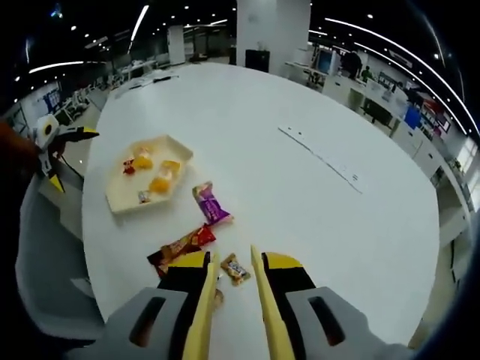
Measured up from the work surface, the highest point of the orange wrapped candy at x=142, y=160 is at 28 mm.
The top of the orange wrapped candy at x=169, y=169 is 24 mm above the work surface.
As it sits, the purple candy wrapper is 18 mm tall.
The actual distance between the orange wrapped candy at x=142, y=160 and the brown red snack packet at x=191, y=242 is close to 222 mm.
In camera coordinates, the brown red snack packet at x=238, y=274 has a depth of 190 mm.
